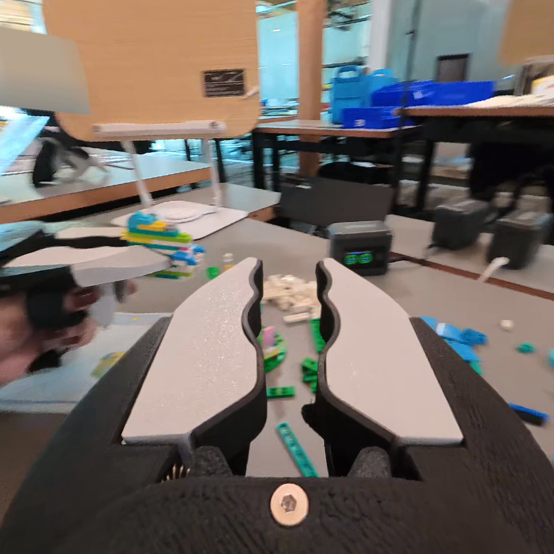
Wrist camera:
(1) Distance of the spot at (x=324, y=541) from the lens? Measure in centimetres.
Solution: 4.5 centimetres.
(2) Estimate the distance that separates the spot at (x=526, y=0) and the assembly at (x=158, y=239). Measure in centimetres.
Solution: 160.6 centimetres.
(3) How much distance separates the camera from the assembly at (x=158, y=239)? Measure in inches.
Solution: 8.6 inches.
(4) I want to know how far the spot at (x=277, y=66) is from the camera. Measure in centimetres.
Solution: 414.6 centimetres.
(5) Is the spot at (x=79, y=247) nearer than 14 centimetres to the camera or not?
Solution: Nope.
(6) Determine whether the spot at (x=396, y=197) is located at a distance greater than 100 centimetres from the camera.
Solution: Yep.
